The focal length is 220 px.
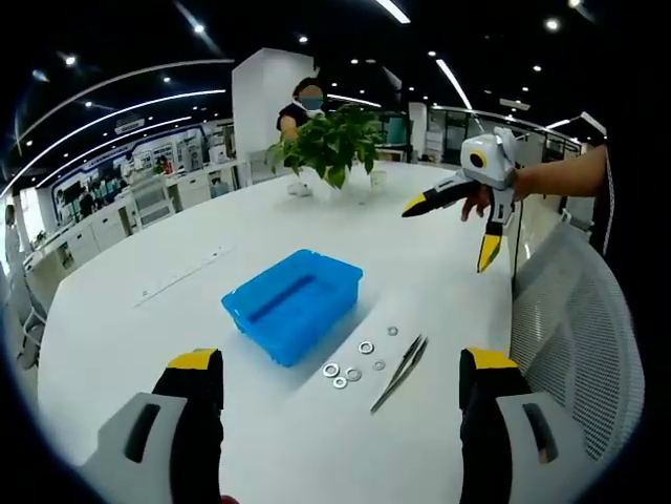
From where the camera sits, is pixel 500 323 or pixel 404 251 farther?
pixel 404 251

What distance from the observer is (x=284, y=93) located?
310.1cm

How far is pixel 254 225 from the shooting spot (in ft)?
2.01

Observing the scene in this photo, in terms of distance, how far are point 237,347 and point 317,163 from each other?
0.54 meters

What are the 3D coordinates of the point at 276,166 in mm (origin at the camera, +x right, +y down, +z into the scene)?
(-204, -275, 648)

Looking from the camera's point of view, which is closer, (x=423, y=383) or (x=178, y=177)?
(x=423, y=383)

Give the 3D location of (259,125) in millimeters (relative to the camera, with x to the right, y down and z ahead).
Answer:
(-1356, -2137, 3108)

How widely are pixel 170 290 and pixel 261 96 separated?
12.401 ft

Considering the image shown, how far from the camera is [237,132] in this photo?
322.7 cm

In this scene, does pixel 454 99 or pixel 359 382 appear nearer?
pixel 359 382

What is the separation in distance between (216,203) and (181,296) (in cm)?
66.6

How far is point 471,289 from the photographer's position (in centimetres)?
33.7

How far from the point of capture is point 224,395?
7.46 inches

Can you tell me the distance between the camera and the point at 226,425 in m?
0.16

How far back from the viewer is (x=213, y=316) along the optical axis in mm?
299

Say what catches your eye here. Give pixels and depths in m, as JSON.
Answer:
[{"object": "empty blue container", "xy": [291, 300], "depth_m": 0.331}]

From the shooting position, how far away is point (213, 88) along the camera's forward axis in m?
3.11

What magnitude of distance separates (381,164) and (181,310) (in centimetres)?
161.9
